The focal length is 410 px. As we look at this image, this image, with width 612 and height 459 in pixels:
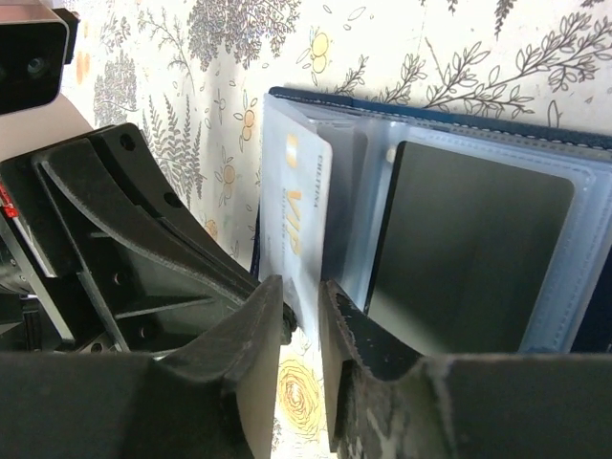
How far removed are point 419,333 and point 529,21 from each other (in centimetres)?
9.6

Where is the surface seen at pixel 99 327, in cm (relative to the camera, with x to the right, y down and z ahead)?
(-9.7, 4.6, 19.3)

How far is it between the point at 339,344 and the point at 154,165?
142mm

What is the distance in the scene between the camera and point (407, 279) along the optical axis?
5.47 inches

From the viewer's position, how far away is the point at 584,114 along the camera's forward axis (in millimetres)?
104

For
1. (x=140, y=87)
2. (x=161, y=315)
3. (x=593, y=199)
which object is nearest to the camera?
(x=593, y=199)

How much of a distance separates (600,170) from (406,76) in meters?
0.072

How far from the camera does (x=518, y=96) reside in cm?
11.6

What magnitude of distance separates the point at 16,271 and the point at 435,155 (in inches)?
7.87

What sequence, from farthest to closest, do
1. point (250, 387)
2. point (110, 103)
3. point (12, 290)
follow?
point (110, 103), point (12, 290), point (250, 387)

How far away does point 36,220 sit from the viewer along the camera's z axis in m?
0.162

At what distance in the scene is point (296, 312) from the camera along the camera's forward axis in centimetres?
17.3

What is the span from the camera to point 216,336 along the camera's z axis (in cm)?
8.9

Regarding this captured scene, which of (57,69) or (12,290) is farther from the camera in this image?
(12,290)

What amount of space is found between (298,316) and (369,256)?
0.138 ft

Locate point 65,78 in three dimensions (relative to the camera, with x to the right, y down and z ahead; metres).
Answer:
(-0.339, -0.212, 0.577)

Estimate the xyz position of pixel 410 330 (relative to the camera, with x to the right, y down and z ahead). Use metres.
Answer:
(0.035, 0.034, 0.138)

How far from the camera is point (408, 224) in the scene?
137 mm

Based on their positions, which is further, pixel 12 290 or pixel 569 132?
pixel 12 290

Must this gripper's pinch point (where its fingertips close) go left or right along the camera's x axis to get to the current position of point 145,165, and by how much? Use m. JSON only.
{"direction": "left", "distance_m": 0.071}

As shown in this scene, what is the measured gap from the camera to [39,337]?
0.442 m

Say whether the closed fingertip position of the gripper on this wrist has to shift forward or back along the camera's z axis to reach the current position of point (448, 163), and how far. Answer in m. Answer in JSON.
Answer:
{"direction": "back", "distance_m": 0.025}

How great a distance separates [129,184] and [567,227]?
16.4 cm

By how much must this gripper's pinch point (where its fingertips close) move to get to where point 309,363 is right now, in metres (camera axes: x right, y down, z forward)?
(0.004, 0.043, 0.046)

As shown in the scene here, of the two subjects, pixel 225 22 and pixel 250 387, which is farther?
pixel 225 22

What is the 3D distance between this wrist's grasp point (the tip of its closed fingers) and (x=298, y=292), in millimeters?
17

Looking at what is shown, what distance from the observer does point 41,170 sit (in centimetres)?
16.1
